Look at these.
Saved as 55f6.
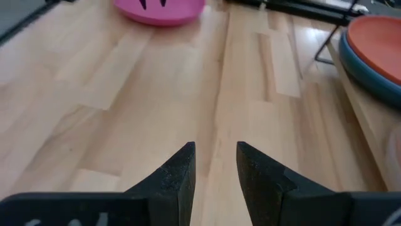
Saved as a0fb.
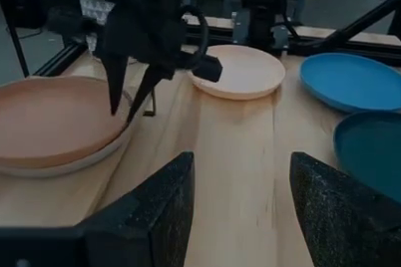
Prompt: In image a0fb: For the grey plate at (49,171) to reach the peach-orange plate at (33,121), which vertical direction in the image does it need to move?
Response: up

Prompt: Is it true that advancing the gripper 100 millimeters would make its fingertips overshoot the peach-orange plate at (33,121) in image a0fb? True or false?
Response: false

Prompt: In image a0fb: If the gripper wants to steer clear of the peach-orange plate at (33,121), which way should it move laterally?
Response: right

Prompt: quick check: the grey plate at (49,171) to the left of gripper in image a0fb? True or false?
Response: true

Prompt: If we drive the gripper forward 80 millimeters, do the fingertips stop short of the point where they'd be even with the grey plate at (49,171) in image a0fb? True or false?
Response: true

